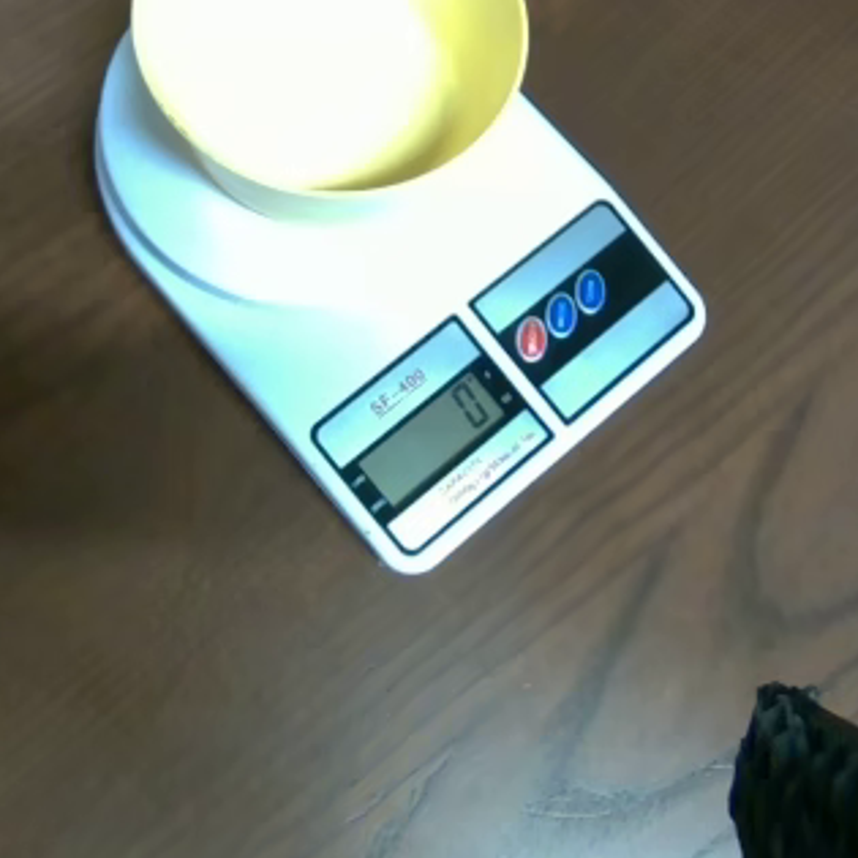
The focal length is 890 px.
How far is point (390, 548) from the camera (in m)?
0.296
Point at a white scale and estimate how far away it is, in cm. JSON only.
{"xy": [434, 330], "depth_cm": 30.7}
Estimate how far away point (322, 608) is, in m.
0.306
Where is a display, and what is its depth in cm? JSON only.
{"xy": [458, 418], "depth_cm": 30.5}
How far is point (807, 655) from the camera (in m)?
0.311
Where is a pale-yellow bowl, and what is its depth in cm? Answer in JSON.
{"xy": [330, 58], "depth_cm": 30.8}
